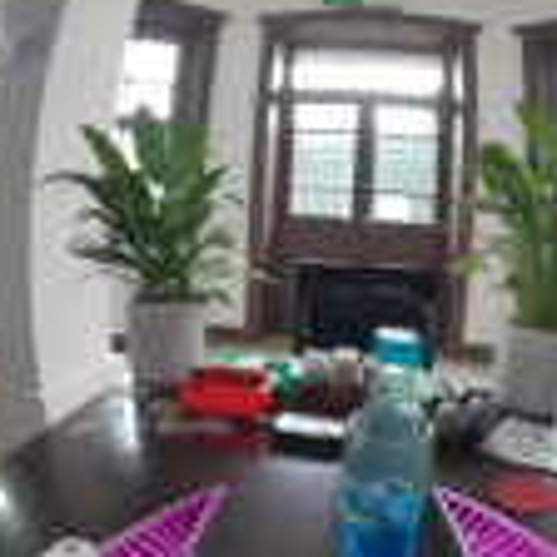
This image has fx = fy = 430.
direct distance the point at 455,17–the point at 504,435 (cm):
385
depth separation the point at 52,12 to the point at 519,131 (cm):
196
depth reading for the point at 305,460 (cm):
54
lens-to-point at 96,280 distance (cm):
170
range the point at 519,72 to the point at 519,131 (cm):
58
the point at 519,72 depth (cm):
310
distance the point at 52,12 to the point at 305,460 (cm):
171
